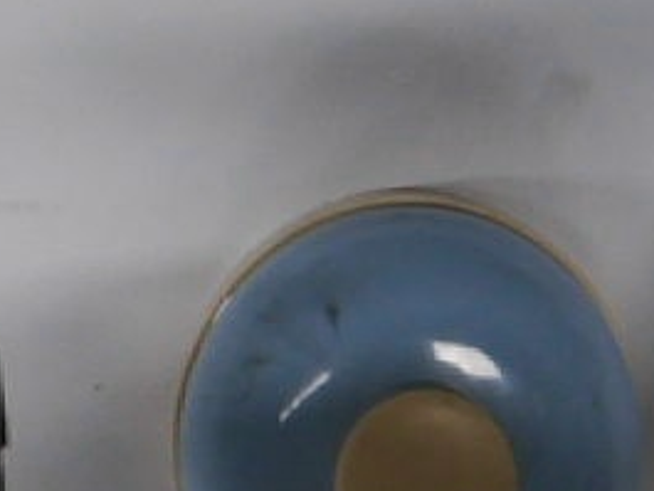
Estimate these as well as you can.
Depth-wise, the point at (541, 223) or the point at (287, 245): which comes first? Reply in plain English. It's the point at (287, 245).
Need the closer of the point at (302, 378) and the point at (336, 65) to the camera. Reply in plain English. Looks like the point at (302, 378).
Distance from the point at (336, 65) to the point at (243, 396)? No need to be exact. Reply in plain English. 6 centimetres or so.
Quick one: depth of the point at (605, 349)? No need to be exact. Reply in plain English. The camera is 15 centimetres from the point at (605, 349).
